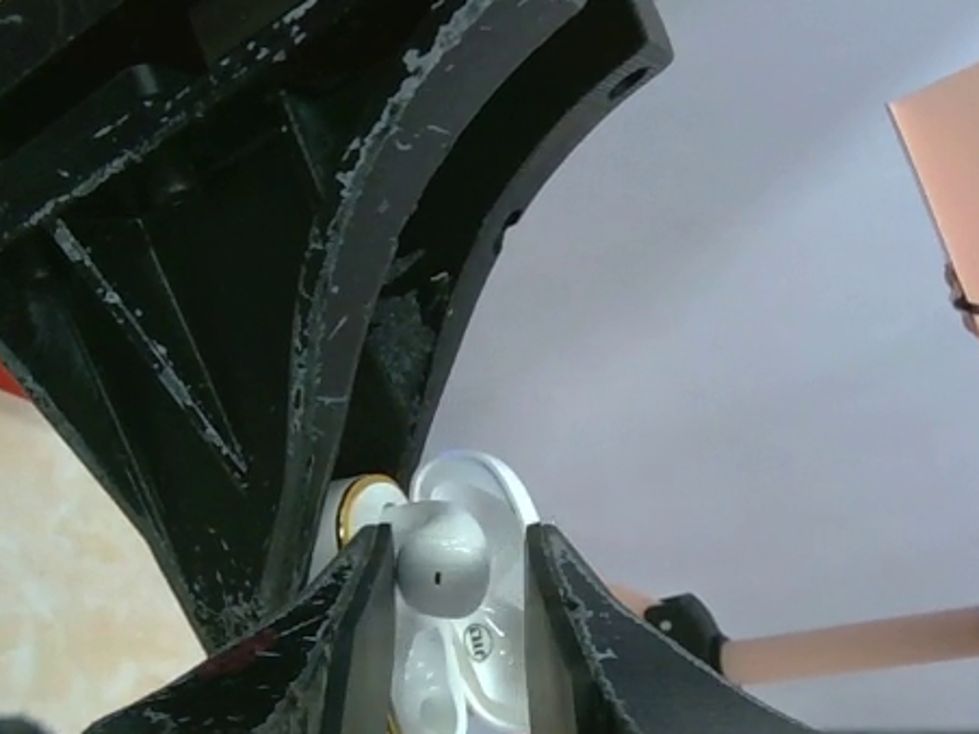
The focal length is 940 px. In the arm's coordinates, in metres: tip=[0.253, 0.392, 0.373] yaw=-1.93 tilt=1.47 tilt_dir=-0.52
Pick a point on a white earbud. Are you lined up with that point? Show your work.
White earbud: pixel (440, 557)
Going straight down, the gripper lands at: (458, 547)
Gap right in the image ≈ -0.001 m
Gap up in the image ≈ -0.003 m
Image right, in the arm's axes = (cos(yaw), sin(yaw)) = (cos(-1.93), sin(-1.93)) = (-0.352, -0.936)
Image up, in the arm's axes = (-sin(yaw), cos(yaw)) = (0.936, -0.352)
Move = gap right · image right + gap up · image up = -0.001 · (-0.352, -0.936) + (-0.003) · (0.936, -0.352) = (-0.002, 0.002) m
New position = tip + move = (0.253, 0.392) + (-0.002, 0.002) = (0.251, 0.394) m
Length of the move = √((-0.002)² + 0.002²) = 0.003 m
Lined up (within 0.02 m)? 0.003 < 0.02, so yes
